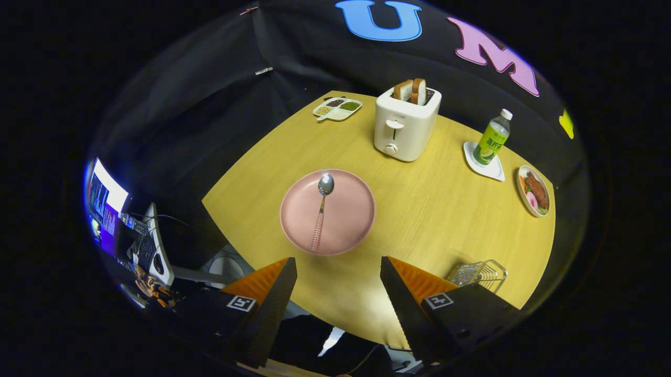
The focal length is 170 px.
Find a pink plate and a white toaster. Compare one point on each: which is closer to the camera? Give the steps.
Pink plate: at (352, 219), depth ~ 34.3 cm
White toaster: at (407, 123), depth ~ 30.2 cm
Depths: 30.2 < 34.3
Closer: white toaster
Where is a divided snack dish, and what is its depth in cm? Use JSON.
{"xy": [336, 108], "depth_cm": 58.7}
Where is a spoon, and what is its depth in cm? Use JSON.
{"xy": [321, 209], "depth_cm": 36.5}
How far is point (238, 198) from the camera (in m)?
0.419
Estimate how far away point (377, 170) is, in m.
0.409
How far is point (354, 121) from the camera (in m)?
0.542
